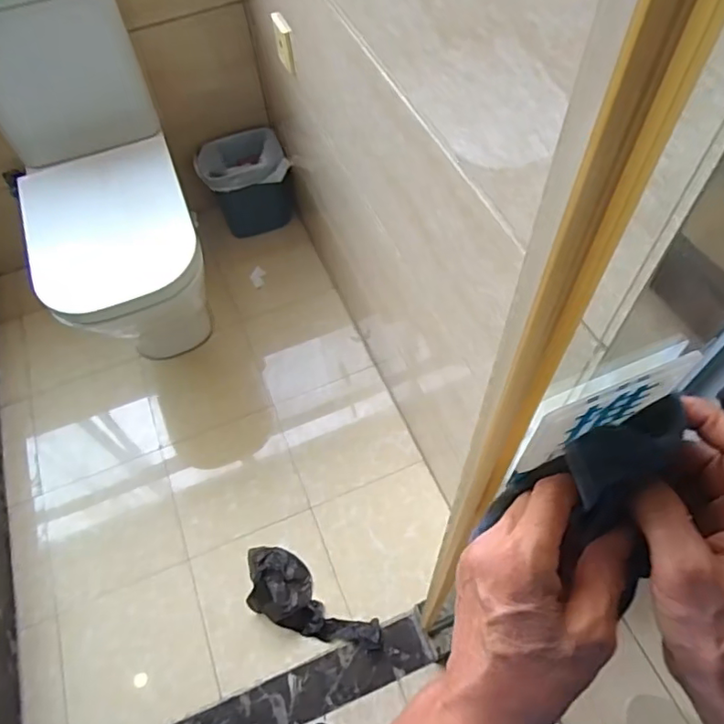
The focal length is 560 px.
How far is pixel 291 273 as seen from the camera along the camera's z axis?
5.421 ft

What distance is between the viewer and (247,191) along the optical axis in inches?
60.66

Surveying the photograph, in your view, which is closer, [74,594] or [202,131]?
[74,594]

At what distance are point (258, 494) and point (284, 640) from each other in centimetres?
33.9

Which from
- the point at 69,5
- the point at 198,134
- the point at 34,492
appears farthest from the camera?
the point at 198,134

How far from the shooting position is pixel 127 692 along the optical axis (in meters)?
1.147

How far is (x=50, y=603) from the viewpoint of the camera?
123.5 centimetres

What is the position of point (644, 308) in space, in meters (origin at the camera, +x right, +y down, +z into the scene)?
(0.162, -0.031, 0.321)

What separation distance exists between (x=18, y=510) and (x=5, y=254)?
69.4 centimetres

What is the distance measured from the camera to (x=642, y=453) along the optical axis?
272 millimetres

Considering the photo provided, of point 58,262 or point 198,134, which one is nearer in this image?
point 58,262

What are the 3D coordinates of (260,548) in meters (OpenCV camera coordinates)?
(-0.235, 0.431, 1.284)

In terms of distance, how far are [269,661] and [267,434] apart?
537mm

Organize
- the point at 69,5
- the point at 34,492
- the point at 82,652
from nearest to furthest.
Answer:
the point at 69,5
the point at 82,652
the point at 34,492

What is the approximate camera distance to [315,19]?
1.140m

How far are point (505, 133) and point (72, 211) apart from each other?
3.282 feet

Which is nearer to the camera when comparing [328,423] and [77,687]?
[77,687]

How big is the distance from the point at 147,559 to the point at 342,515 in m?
0.463

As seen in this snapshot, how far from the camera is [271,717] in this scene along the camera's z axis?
110.0 centimetres

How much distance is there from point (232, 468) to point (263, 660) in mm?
451

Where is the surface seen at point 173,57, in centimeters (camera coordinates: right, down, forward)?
(-49.4, -79.8, 145.9)

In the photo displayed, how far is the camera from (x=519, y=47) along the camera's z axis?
430 millimetres

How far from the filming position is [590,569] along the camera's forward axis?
27.3cm
